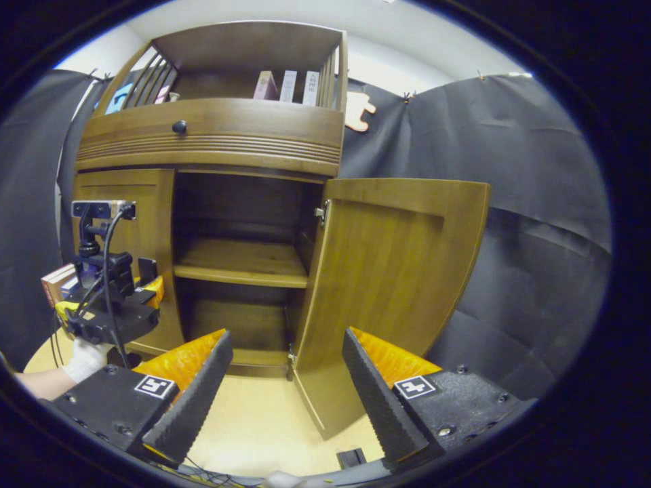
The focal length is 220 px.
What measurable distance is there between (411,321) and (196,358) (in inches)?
6.73

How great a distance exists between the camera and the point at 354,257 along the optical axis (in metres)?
0.276

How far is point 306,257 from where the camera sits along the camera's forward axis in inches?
19.80

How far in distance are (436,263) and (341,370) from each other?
23.5 cm

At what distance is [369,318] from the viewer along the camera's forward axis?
23.3 centimetres

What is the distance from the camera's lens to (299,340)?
0.450 m

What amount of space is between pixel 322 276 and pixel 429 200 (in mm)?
248

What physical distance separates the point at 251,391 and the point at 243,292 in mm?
441

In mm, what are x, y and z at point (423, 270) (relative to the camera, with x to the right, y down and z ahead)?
(84, 24, 170)

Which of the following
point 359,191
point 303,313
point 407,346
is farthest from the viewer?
point 303,313

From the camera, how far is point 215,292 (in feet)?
2.468

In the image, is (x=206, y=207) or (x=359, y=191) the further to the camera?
(x=206, y=207)

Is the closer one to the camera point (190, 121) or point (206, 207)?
point (190, 121)

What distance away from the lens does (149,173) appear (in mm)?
281

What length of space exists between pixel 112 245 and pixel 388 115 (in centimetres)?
133.0

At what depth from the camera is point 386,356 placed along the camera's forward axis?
0.352ft

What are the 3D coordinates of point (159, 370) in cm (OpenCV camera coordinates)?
(-8.1, 7.4, 6.7)

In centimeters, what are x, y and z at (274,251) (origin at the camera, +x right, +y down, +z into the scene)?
(-14.7, 2.3, 61.3)

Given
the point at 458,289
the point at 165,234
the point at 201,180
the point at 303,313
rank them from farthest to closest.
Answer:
the point at 201,180 > the point at 303,313 > the point at 165,234 > the point at 458,289

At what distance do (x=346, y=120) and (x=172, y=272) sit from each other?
1.005 metres

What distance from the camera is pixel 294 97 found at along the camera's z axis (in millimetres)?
519

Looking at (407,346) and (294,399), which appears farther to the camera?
(294,399)

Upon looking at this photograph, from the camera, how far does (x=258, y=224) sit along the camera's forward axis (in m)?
0.729
